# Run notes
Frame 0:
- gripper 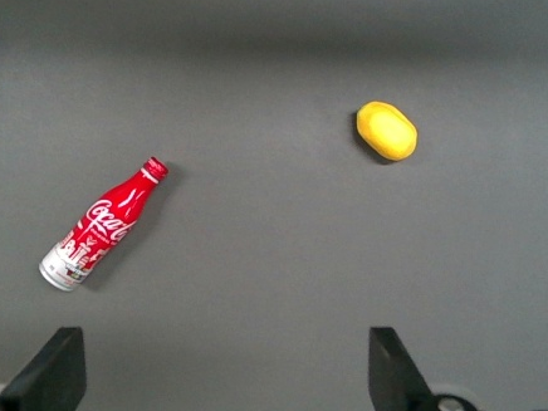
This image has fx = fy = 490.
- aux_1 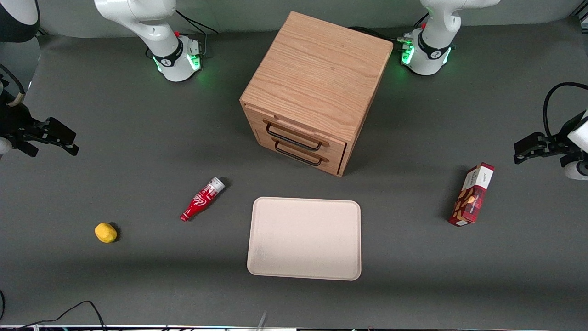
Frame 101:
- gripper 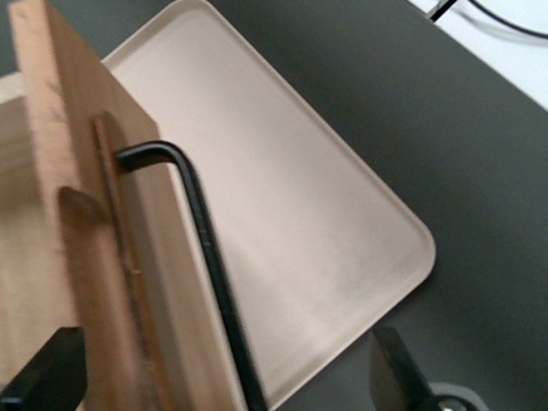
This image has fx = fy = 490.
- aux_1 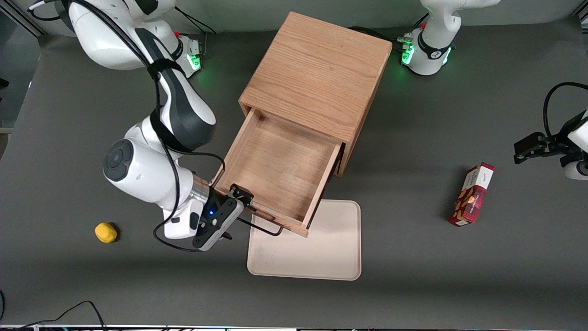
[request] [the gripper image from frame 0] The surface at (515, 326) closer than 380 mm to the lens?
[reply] no
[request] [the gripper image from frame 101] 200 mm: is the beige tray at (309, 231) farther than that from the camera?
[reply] yes
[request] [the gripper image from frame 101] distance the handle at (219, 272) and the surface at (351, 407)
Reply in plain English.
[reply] I'd say 289 mm.
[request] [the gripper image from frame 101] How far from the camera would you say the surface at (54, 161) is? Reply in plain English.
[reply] 173 mm or so.
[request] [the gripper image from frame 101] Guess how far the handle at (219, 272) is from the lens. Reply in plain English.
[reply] Estimated at 195 mm.
